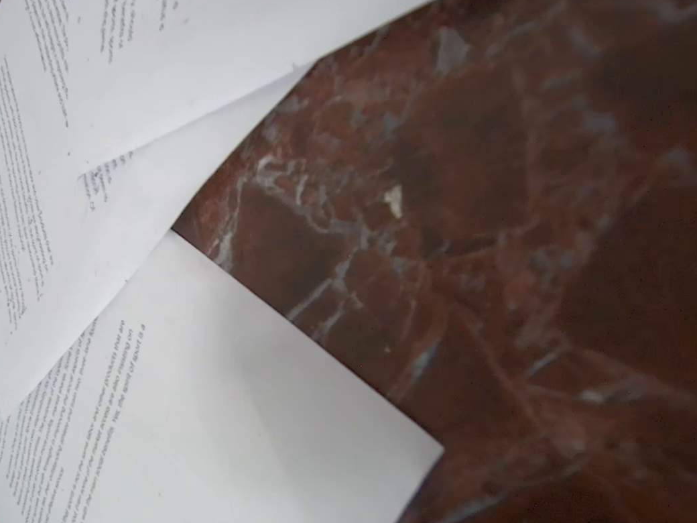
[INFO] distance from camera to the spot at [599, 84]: 91 millimetres
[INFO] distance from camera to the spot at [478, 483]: 94 millimetres
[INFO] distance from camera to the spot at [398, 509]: 101 millimetres
